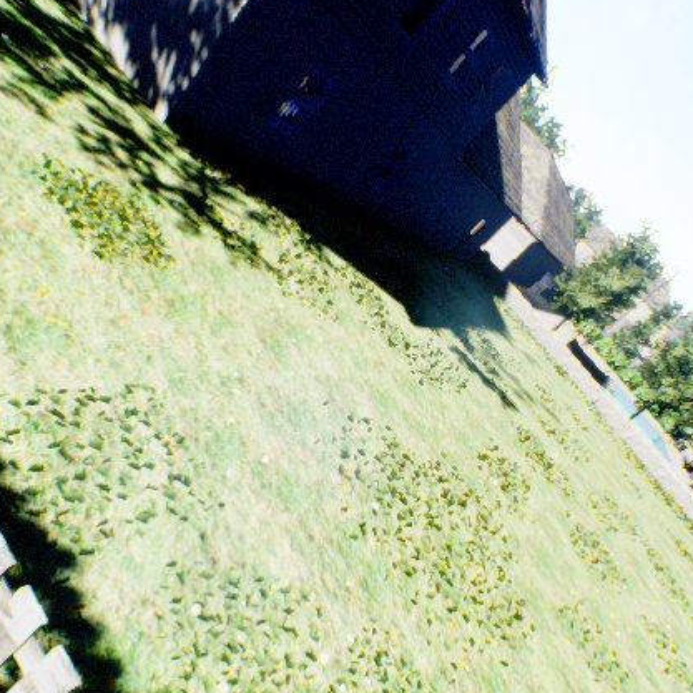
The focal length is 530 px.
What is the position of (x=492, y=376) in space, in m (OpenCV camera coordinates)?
(4.40, 0.91, 15.36)

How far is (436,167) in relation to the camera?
18.1 meters

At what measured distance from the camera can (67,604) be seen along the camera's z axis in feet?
11.8

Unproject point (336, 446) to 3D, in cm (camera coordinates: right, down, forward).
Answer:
(-10, 134, 706)

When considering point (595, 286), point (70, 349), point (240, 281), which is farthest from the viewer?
point (595, 286)

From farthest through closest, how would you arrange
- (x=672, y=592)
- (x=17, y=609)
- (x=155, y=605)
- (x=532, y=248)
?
1. (x=532, y=248)
2. (x=672, y=592)
3. (x=155, y=605)
4. (x=17, y=609)

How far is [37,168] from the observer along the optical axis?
685 cm

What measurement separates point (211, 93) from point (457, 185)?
1165 cm

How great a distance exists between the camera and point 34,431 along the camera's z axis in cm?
429

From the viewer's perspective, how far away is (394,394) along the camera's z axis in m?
9.55

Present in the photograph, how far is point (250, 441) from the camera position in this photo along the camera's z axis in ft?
19.5

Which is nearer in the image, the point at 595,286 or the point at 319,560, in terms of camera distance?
the point at 319,560

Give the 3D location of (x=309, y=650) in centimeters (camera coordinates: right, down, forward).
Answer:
(-30, 264, 452)

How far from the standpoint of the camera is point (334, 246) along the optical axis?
13139mm

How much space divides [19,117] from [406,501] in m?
6.96

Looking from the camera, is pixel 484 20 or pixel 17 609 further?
pixel 484 20

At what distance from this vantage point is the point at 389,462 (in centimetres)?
766

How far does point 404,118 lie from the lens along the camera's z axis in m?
14.9

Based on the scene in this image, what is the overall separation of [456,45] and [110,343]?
12.2 metres

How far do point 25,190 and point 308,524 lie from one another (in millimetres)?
4782

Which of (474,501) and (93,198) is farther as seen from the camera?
(474,501)

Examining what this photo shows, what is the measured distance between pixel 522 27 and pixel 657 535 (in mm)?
16307

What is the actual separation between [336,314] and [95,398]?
19.0 ft
